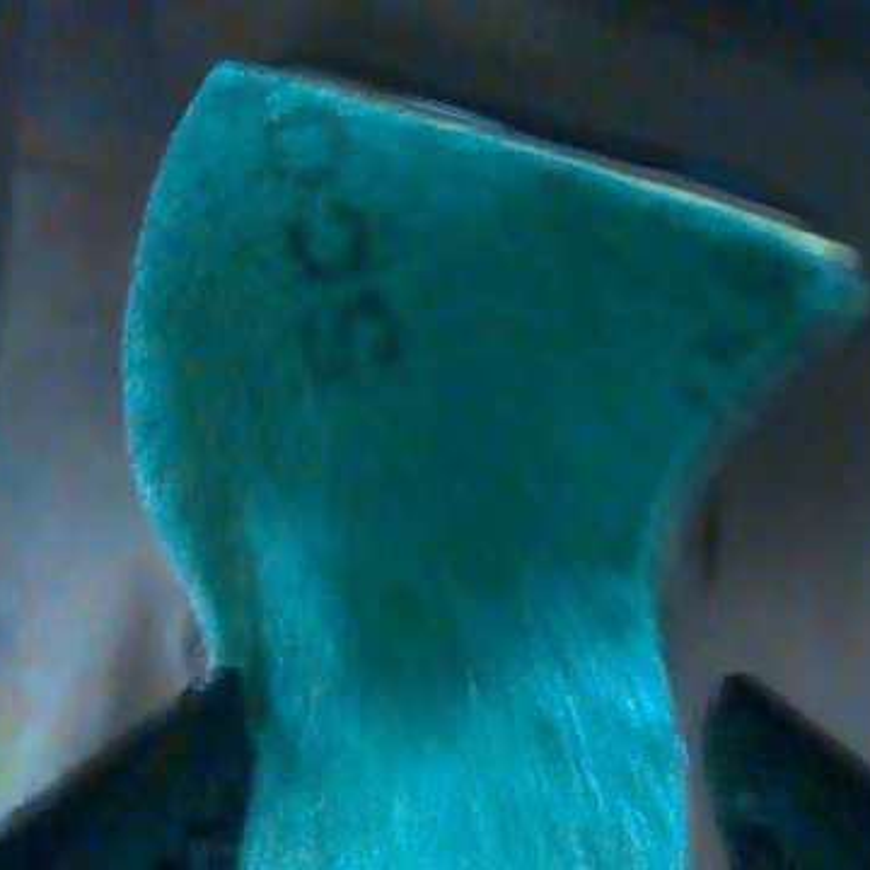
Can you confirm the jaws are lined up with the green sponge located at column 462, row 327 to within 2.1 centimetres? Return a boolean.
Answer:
False
